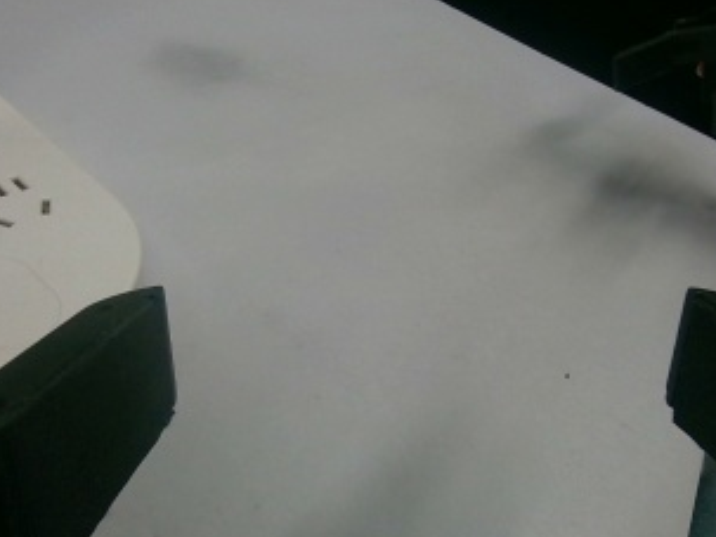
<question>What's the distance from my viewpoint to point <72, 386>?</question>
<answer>About 6.5 cm.</answer>
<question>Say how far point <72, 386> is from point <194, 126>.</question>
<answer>They're about 24.1 cm apart.</answer>
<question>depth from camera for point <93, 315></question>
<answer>7.9 cm from the camera.</answer>
